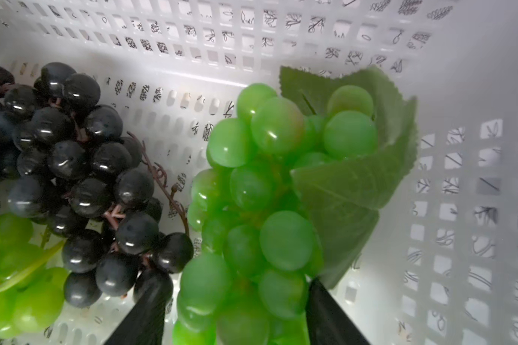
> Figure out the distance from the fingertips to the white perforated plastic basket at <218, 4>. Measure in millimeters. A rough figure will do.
118 mm
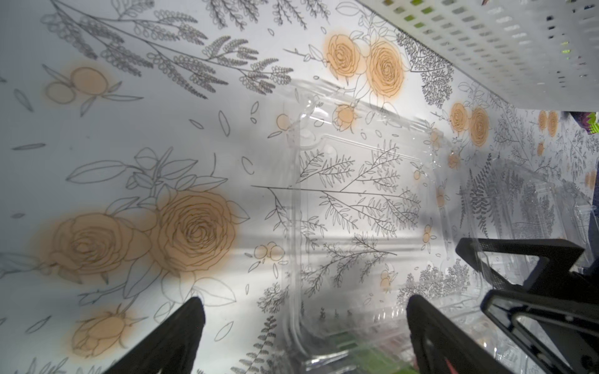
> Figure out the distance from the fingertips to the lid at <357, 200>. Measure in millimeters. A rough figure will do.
87 mm
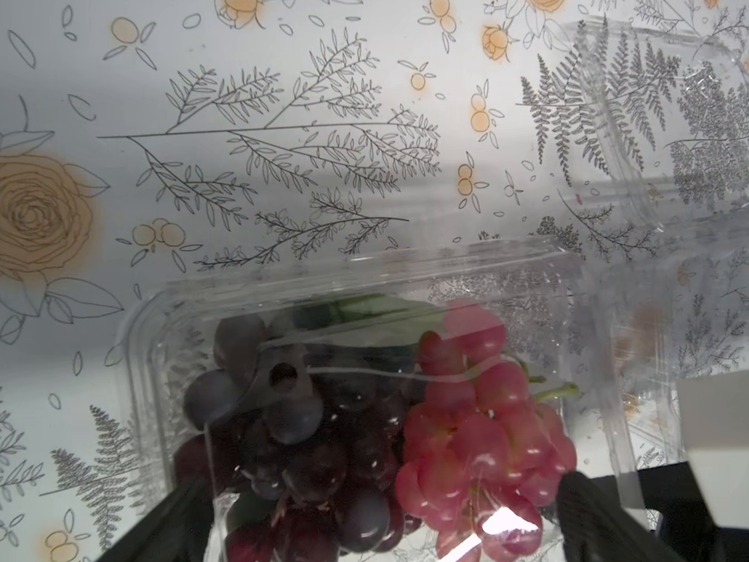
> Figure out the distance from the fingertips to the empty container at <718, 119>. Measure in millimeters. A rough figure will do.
382 mm
